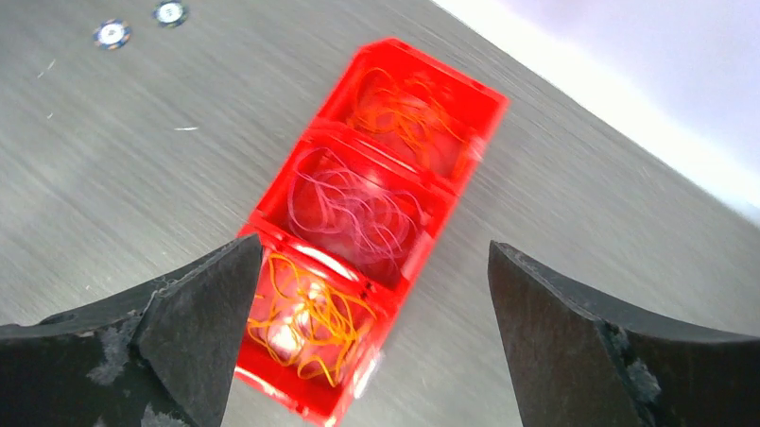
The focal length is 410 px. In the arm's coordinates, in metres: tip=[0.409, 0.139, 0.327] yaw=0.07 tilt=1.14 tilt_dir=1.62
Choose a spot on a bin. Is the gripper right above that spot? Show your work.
Bin: at (422, 247)
Spot straight below the gripper: (362, 284)
Offset right in the picture ≈ 0.054 m
Offset up in the picture ≈ 0.033 m
Picture right, in the arm's axes = (cos(yaw), sin(yaw)) = (cos(0.07), sin(0.07)) = (0.998, 0.070)
Picture up, in the arm's axes = (-sin(yaw), cos(yaw)) = (-0.070, 0.998)
Move = offset right * picture right + offset up * picture up = 0.054 * (0.998, 0.070) + 0.033 * (-0.070, 0.998) = (0.052, 0.037) m
Goal = tip + move = (0.409, 0.139) + (0.052, 0.037) = (0.461, 0.176) m
Distance to move = sqrt(0.052^2 + 0.037^2) = 0.064 m
Lined up (within 0.02 m)? 0.064 >= 0.02, so no
